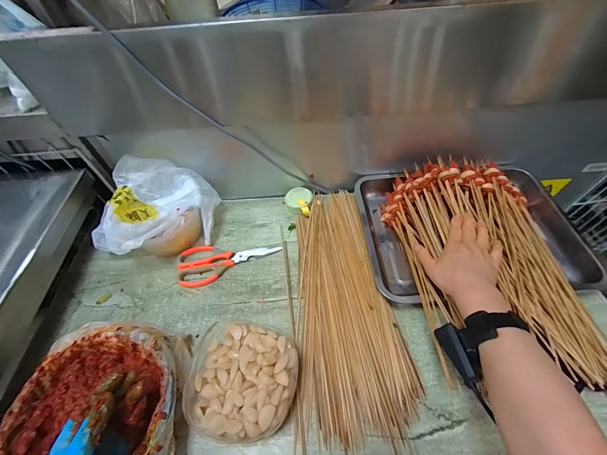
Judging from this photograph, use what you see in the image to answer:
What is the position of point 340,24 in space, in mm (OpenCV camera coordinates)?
(81, -443, 597)

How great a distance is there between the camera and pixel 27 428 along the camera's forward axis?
0.35 metres

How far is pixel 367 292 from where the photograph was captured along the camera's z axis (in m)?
0.48

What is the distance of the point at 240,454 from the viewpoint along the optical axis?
1.229ft

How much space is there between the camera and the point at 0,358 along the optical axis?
1.286 feet

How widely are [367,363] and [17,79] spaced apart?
0.69 m

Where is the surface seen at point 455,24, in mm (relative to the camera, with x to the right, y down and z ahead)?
(341, -457, 614)

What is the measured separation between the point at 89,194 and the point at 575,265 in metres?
0.95

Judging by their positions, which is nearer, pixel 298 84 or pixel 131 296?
pixel 131 296

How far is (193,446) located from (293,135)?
22.26 inches

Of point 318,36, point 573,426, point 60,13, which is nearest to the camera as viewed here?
point 573,426

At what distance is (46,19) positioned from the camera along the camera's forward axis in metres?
0.42

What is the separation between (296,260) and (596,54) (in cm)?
129.3

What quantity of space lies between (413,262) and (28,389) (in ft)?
1.95

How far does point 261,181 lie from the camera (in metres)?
0.93

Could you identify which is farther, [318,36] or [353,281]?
[318,36]

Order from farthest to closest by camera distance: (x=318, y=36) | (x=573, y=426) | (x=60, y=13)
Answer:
(x=318, y=36), (x=60, y=13), (x=573, y=426)

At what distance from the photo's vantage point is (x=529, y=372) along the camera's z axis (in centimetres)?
26.6

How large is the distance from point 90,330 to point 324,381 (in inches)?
14.26

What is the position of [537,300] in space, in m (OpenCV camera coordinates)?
(0.351, 0.109, 0.409)

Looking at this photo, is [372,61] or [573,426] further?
[372,61]

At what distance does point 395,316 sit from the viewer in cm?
46.8

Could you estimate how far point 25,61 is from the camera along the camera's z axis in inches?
16.35
